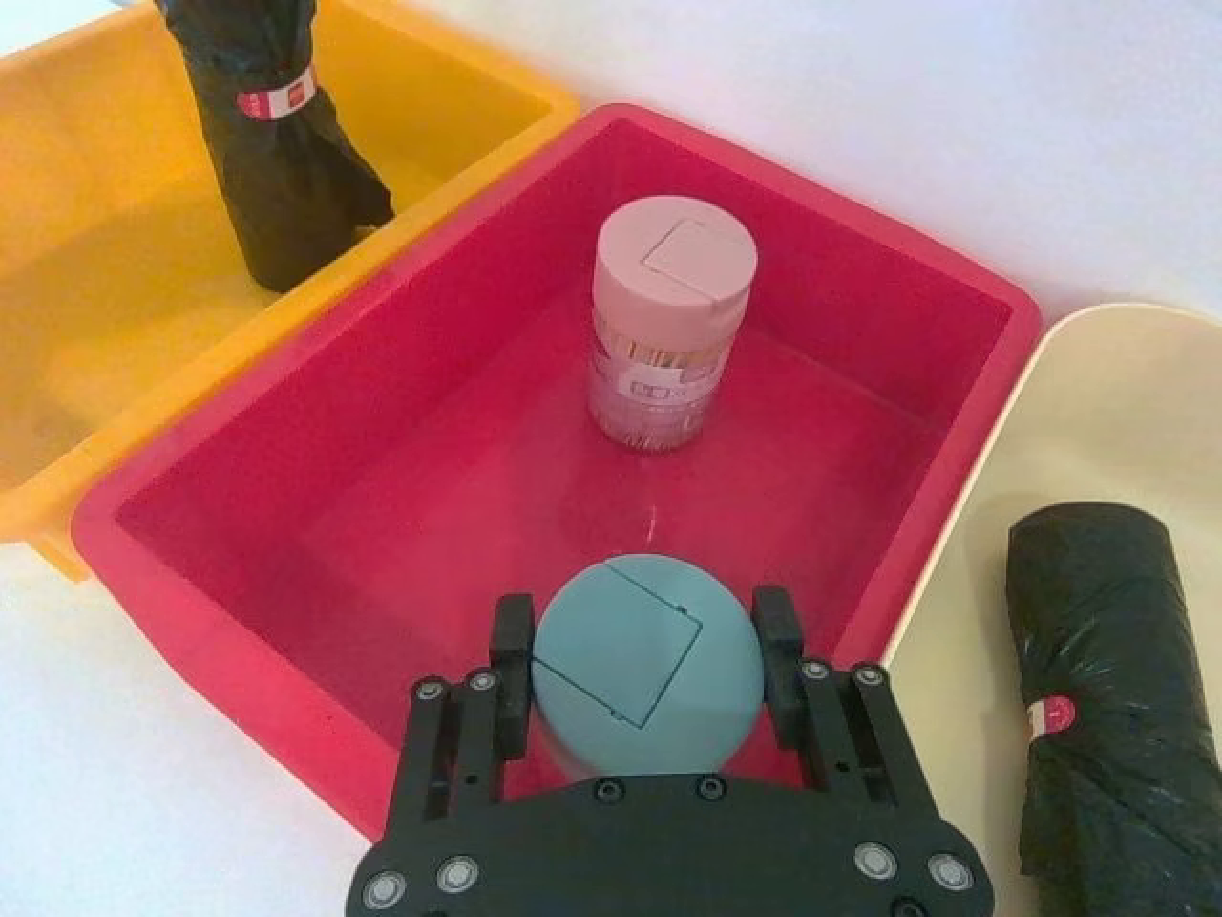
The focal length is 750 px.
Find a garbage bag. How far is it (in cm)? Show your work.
Position in the image: (298, 190)
Edges: (208, 150), (333, 106)
Size in pixels = sqrt((333 - 208)^2 + (150 - 106)^2) = 133 px
Physical size ≈ 4.5 cm
Distance = focal length * physical size / size in pixels = 750 * 4.5 / 133 = 25.4 cm
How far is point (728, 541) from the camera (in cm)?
26.8
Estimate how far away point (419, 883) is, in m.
0.093
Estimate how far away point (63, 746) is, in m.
0.217
